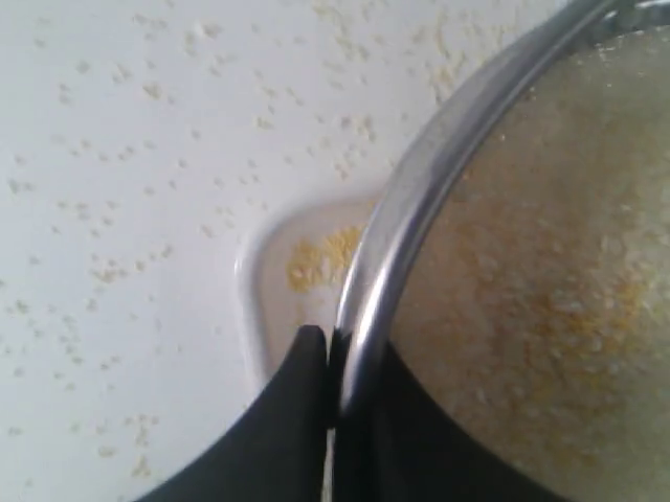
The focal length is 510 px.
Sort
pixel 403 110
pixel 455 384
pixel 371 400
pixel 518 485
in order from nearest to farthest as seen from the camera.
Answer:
pixel 518 485
pixel 371 400
pixel 455 384
pixel 403 110

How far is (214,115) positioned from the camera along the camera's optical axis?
6.68 inches

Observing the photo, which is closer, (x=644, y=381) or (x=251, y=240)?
(x=644, y=381)

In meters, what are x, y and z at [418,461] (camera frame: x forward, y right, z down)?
(0.067, 0.011, 0.030)

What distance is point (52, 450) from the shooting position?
0.17 metres

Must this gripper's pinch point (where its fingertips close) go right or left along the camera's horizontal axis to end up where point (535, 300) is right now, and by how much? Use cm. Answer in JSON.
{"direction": "right", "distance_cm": 5.2}

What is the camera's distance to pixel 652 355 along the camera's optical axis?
14.2 cm

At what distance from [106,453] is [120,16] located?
14.2cm

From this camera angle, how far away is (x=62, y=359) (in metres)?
0.17

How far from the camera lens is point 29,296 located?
6.47 inches

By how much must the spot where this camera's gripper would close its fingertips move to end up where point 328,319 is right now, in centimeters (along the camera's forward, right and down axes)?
(6.0, -0.4, 0.0)

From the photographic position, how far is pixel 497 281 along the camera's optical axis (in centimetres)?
13.5

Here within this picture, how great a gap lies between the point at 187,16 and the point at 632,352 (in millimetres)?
165

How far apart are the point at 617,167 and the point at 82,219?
6.19 inches

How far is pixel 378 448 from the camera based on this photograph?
71mm

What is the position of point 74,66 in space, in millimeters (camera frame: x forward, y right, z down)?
(159, -79, -49)

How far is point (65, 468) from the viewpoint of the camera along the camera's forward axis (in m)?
0.17

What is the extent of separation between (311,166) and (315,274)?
0.04m

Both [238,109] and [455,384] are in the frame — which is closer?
[455,384]

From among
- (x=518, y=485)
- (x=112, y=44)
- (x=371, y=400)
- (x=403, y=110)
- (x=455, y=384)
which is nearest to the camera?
(x=518, y=485)

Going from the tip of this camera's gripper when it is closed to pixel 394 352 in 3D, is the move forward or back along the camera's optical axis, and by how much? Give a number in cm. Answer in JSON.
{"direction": "back", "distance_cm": 1.8}

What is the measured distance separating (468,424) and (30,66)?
0.16 m

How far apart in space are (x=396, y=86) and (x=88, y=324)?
131 millimetres

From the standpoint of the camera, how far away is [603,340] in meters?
0.14

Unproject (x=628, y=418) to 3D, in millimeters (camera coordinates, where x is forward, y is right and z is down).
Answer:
(143, 81, 53)

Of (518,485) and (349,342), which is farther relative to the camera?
(349,342)

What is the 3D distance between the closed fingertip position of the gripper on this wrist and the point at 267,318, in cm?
6.3
